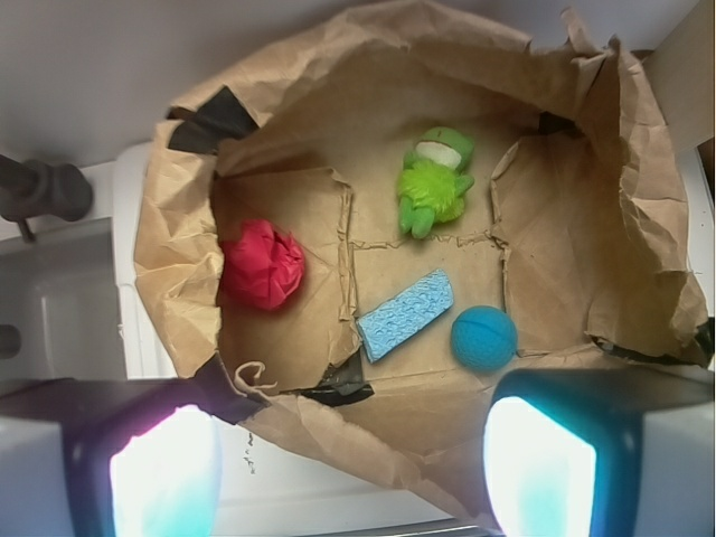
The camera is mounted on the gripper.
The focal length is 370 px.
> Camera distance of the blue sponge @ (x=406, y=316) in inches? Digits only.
9.2
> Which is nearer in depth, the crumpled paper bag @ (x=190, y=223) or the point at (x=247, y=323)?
crumpled paper bag @ (x=190, y=223)
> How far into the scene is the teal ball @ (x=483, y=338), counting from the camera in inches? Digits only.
8.7
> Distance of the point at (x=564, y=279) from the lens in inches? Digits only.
9.8
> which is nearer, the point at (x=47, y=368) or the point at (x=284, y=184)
point at (x=284, y=184)
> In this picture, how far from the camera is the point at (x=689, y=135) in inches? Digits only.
8.9
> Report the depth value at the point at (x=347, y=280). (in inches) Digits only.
10.0
